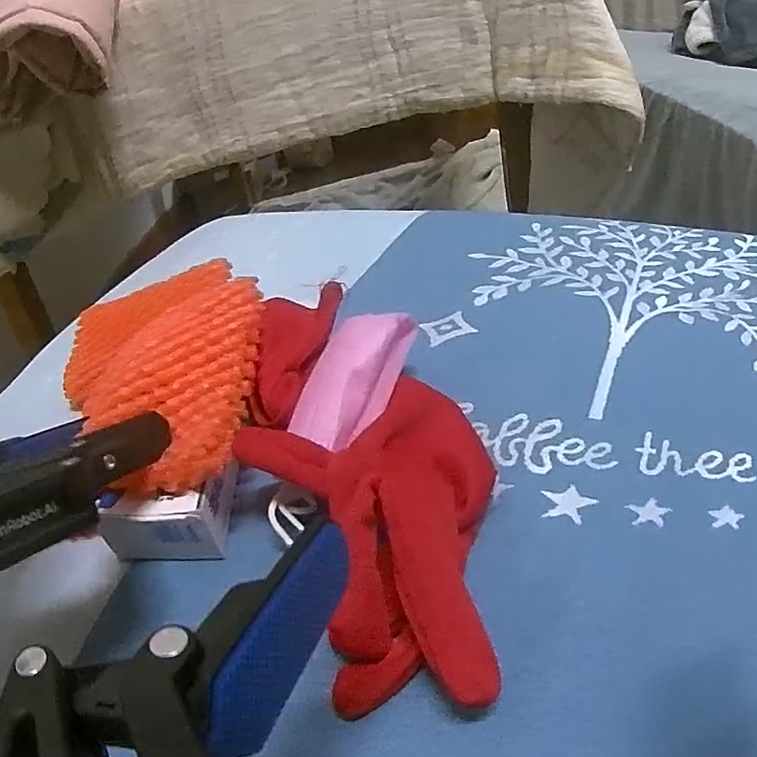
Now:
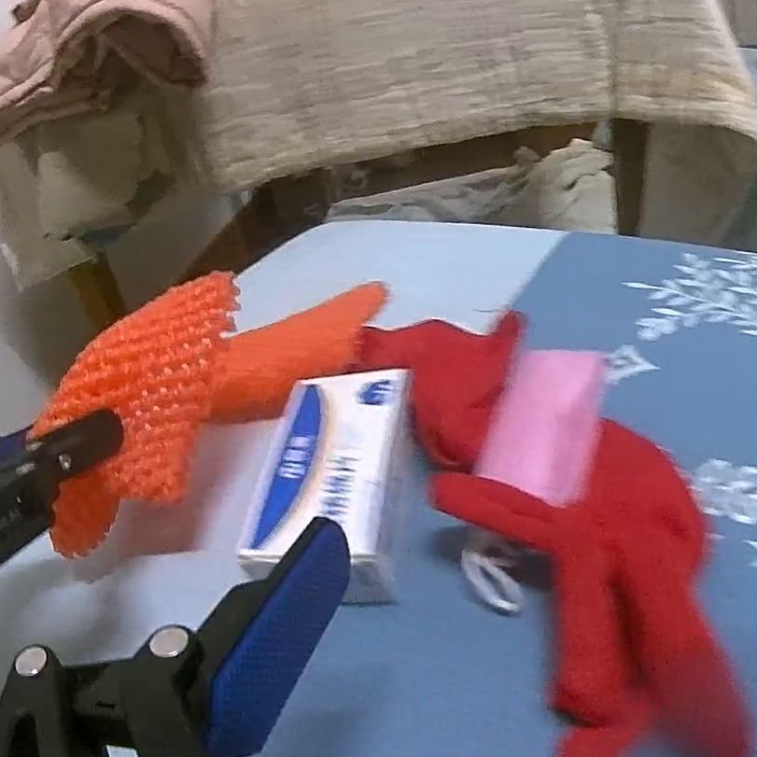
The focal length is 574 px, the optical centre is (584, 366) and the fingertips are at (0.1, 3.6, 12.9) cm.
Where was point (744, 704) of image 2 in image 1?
[489, 643]
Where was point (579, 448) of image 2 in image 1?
[369, 402]
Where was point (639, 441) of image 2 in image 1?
[435, 395]
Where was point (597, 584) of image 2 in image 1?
[360, 525]
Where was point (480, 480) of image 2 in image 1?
[279, 433]
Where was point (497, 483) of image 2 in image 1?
[291, 436]
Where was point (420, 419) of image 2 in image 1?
[251, 387]
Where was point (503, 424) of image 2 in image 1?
[311, 384]
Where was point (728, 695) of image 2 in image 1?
[474, 634]
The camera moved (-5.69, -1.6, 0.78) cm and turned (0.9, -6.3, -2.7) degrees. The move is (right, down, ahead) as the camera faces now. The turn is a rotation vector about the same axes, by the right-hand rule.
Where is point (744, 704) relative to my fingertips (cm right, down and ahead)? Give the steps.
Same point in image 1: (489, 643)
Lens distortion: too large to triangulate
Depth ≈ 12.9 cm
Right of the camera ≈ 4.3 cm
Down from the camera ≈ 9.0 cm
Offset = (right, down, depth) - fingertips = (4.3, 9.0, 12.9) - (0.1, 3.6, 12.9) = (4.2, 5.4, 0.0) cm
Between the fingers? no
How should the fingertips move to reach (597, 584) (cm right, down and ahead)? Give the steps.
Same point in image 1: (360, 525)
Lens distortion: too large to triangulate
Depth ≈ 16.2 cm
Right of the camera ≈ 0.4 cm
Down from the camera ≈ 6.5 cm
Offset = (right, down, depth) - fingertips = (0.4, 6.5, 16.2) - (0.1, 3.6, 12.9) = (0.3, 2.9, 3.3) cm
Between the fingers? no
